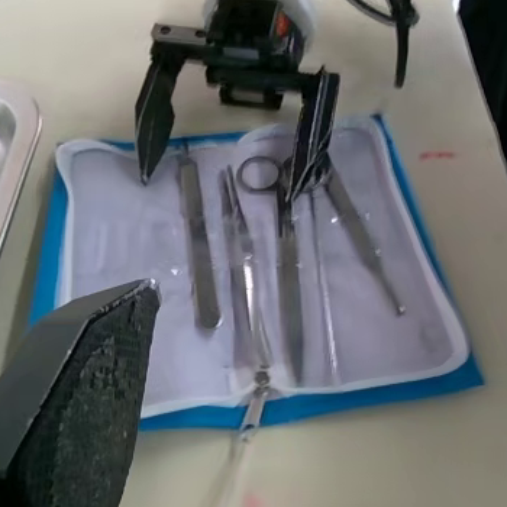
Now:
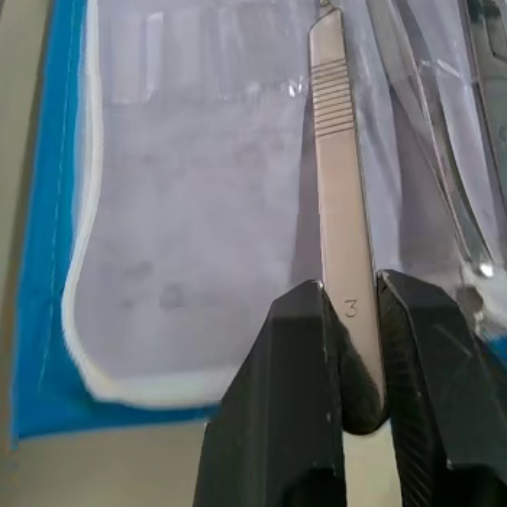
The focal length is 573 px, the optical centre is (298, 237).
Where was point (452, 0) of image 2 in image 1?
[271, 222]
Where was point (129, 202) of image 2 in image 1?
hidden
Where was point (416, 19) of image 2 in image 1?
[251, 232]
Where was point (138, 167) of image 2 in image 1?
hidden
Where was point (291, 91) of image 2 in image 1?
[175, 272]
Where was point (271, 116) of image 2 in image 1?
[166, 283]
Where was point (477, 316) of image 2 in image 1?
[265, 386]
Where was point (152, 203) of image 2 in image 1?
hidden
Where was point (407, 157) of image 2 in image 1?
[238, 305]
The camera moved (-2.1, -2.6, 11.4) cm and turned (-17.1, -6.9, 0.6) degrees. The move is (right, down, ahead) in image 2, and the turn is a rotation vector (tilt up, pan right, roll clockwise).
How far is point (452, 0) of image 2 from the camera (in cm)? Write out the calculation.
Match in image 1: (271, 222)
Lens distortion: small
Without the rotation = (271, 222) rotated by (17.1, 6.9, -0.6) degrees = (340, 44)
Shift in x = 340 - 452 = -112 px
Pixels from centre = 340 - 298 = 42 px
Depth = (focal length * move right - pixels from centre * move ahead) / shift = (573 * (-2.1) - 42 * 11.4) / (-112) = (-1203.3 - 478.8) / (-112) = -1682.1 / (-112) = 15.0 cm
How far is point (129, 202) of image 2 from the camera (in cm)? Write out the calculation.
Match in image 1: hidden, so can't triangulate
Estimated depth ~ 13.6 cm
